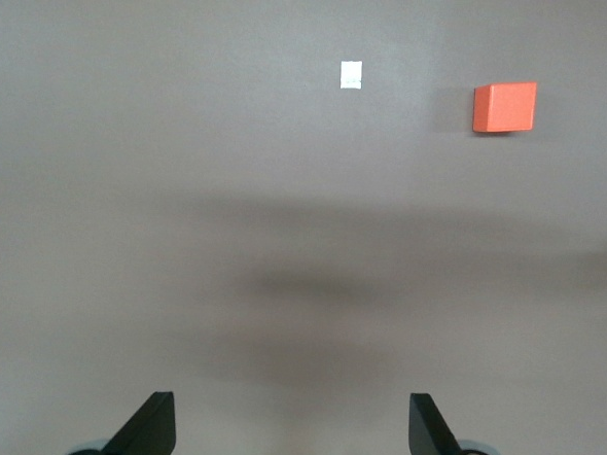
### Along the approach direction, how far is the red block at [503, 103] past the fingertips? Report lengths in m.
That'd be 0.284 m.

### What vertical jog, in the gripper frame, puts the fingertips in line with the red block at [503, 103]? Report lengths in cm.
It's 19.9 cm up.

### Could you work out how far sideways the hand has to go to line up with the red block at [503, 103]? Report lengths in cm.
Just about 21.1 cm right.

